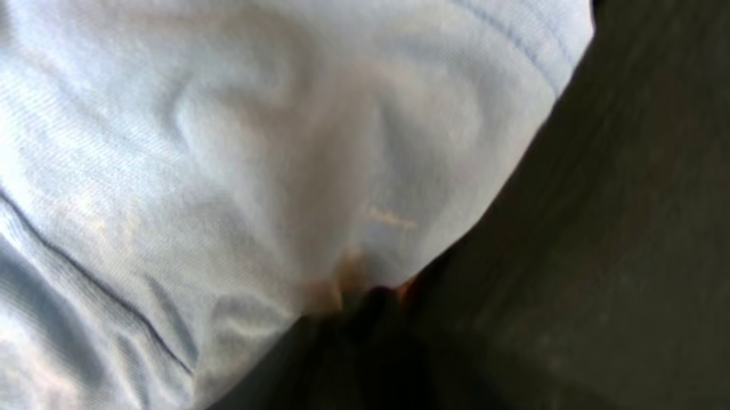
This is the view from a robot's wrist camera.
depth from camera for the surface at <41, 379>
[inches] 4.0
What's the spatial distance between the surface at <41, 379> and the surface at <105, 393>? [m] 0.016
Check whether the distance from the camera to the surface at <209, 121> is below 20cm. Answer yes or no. yes
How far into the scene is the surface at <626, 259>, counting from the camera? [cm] 10.6
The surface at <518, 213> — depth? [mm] 104
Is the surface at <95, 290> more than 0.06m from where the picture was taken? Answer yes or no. yes
